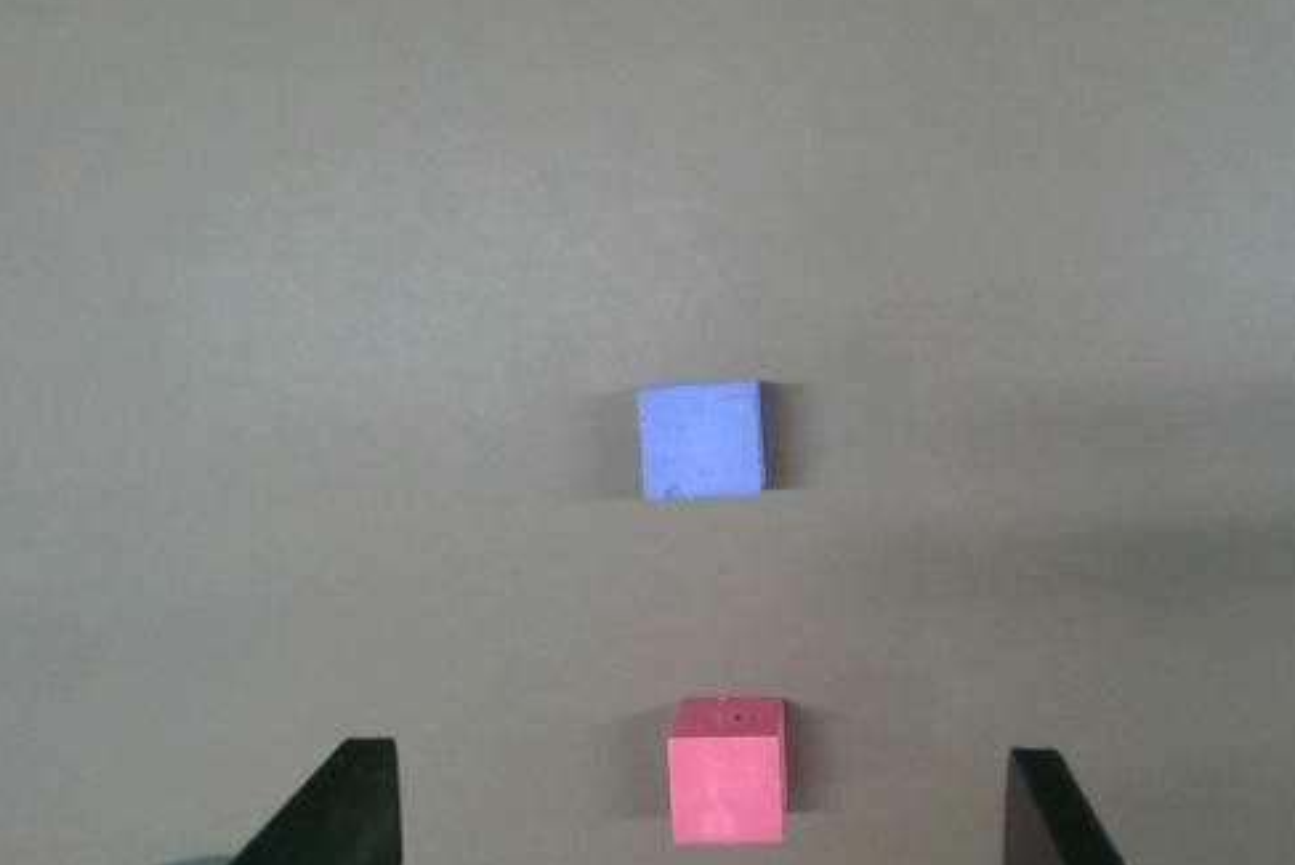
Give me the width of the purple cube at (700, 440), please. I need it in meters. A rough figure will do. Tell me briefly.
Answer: 0.06 meters wide.
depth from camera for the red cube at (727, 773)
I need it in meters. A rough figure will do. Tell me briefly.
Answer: 0.55 meters, roughly.
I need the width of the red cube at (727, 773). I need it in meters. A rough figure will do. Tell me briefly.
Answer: The red cube at (727, 773): about 0.06 meters.
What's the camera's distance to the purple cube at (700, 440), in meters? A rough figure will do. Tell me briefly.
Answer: The purple cube at (700, 440) sits about 0.53 meters away.
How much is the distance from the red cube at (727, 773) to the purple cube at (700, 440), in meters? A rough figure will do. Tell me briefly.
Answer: Looks like 0.18 meters.
